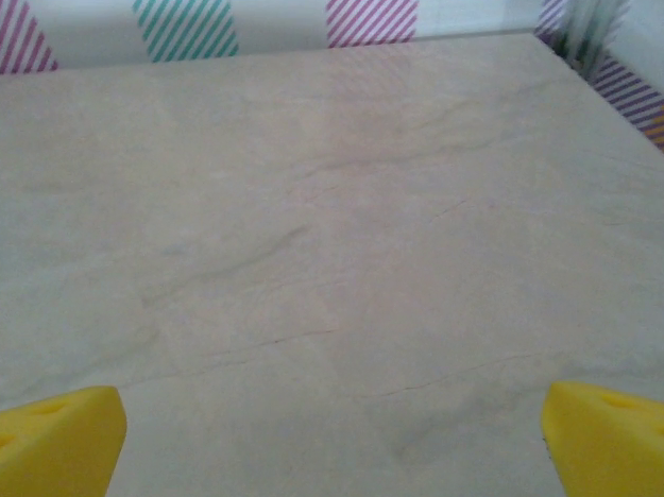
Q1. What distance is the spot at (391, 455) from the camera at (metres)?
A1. The camera is 0.158 metres from the spot at (391, 455).

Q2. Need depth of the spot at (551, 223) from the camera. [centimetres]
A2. The camera is 23.7 centimetres from the spot at (551, 223).

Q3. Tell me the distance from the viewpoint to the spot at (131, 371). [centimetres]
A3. That's 18.3 centimetres.

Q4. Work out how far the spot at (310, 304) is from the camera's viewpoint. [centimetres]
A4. 20.5 centimetres, roughly.

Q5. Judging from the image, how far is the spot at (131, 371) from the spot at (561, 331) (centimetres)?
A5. Best guess: 19.5 centimetres.

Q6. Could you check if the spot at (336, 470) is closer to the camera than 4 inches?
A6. no

